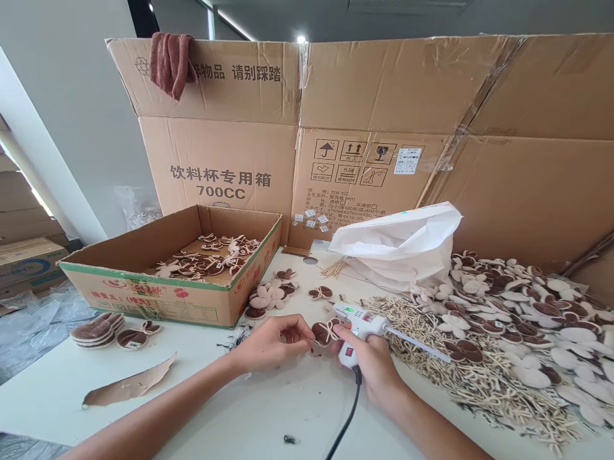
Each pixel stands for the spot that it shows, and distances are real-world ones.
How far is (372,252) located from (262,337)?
33.2cm

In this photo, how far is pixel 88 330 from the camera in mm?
335

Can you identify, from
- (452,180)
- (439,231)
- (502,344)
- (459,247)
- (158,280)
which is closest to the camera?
(158,280)

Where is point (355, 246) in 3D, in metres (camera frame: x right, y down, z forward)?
(0.131, 0.061, 0.563)

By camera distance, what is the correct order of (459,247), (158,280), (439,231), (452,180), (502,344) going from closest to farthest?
(158,280), (439,231), (502,344), (452,180), (459,247)

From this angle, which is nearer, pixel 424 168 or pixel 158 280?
pixel 158 280

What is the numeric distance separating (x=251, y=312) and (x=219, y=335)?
7.9cm

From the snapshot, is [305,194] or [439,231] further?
[305,194]

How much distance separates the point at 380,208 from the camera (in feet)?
2.044

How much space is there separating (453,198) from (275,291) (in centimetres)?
58.5

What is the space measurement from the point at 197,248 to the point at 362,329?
1.817 feet

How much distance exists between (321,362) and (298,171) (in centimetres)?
60.1

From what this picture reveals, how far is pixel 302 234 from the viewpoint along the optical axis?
71.5 cm

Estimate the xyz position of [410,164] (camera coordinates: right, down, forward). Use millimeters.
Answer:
(268, -228, 543)

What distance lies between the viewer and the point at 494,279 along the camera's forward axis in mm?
598

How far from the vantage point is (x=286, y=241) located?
0.750m

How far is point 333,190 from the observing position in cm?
61.9

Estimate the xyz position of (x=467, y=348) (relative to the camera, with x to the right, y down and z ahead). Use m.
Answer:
(0.301, 0.296, 0.395)

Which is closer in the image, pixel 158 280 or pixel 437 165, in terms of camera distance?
pixel 158 280

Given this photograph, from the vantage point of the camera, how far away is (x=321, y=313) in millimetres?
476

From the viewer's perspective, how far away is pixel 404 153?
528 mm

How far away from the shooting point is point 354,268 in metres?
0.661

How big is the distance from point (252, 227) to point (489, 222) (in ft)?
2.405
